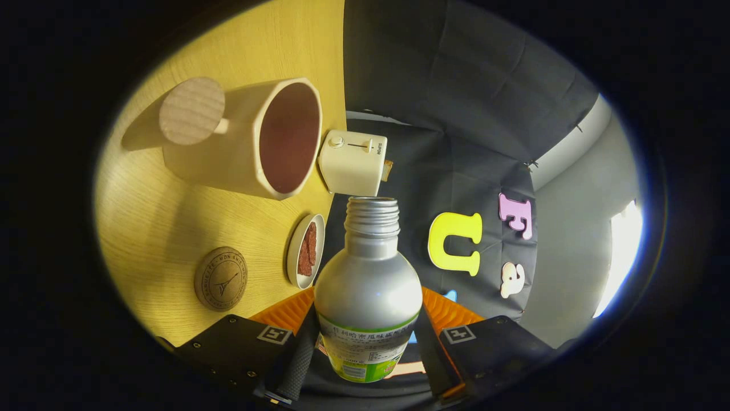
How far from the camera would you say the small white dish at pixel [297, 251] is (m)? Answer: 0.301 metres.
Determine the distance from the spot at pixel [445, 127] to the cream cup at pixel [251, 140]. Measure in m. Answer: 1.050 metres.
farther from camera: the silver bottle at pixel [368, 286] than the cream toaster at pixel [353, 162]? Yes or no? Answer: No.
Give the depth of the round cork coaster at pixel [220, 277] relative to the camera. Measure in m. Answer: 0.133 metres.
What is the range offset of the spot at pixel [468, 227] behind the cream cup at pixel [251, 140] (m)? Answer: 0.685 metres.
